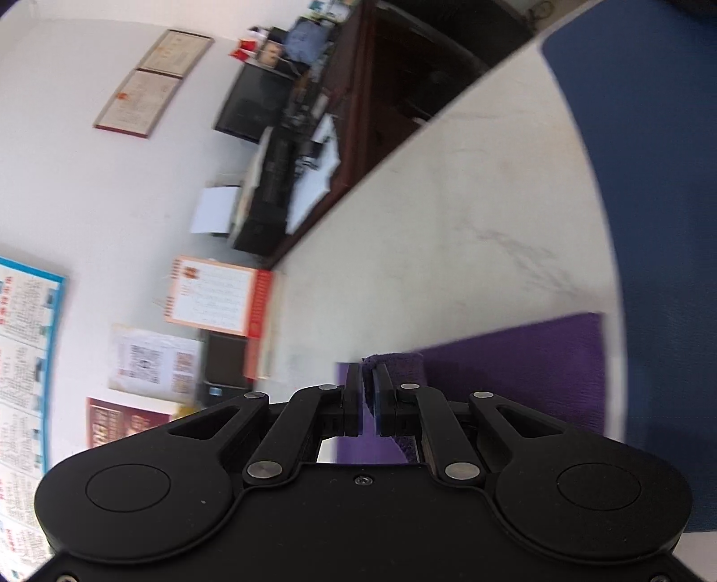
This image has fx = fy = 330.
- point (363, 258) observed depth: 45 cm
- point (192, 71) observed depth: 127 cm
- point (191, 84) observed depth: 125 cm
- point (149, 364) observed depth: 84 cm
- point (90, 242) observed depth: 95 cm
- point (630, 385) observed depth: 14 cm
